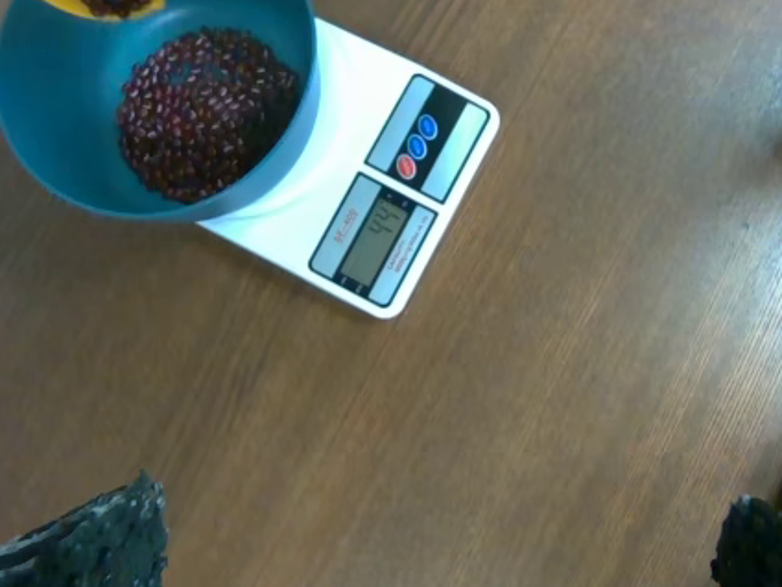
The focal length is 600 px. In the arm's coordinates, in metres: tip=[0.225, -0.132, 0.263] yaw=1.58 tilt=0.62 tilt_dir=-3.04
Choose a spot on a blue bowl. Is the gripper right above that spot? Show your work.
Blue bowl: pixel (67, 56)
Where the gripper would land: (480, 440)
Offset right in the image ≈ -0.231 m
Offset up in the image ≈ 0.213 m
Image right, in the arm's axes = (cos(yaw), sin(yaw)) = (cos(1.58), sin(1.58)) = (-0.009, 1.000)
Image up, in the arm's axes = (-sin(yaw), cos(yaw)) = (-1.000, -0.009)
Move = offset right · image right + offset up · image up = -0.231 · (-0.009, 1.000) + 0.213 · (-1.000, -0.009) = (-0.211, -0.233) m
Goal = tip + move = (0.225, -0.132) + (-0.211, -0.233) = (0.014, -0.365) m
Length of the move = √((-0.211)² + (-0.233)²) = 0.314 m
Lined up (within 0.02 m)? 0.314 ≥ 0.02, so no
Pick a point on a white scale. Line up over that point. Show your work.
White scale: pixel (345, 226)
Where the gripper would land: (480, 440)
Offset right in the image ≈ -0.082 m
Offset up in the image ≈ 0.128 m
Image right, in the arm's axes = (cos(yaw), sin(yaw)) = (cos(1.58), sin(1.58)) = (-0.009, 1.000)
Image up, in the arm's axes = (-sin(yaw), cos(yaw)) = (-1.000, -0.009)
Move = offset right · image right + offset up · image up = -0.082 · (-0.009, 1.000) + 0.128 · (-1.000, -0.009) = (-0.127, -0.083) m
Goal = tip + move = (0.225, -0.132) + (-0.127, -0.083) = (0.098, -0.215) m
Length of the move = √((-0.127)² + (-0.083)²) = 0.152 m
Lined up before the move (within 0.02 m)? 0.152 ≥ 0.02, so no
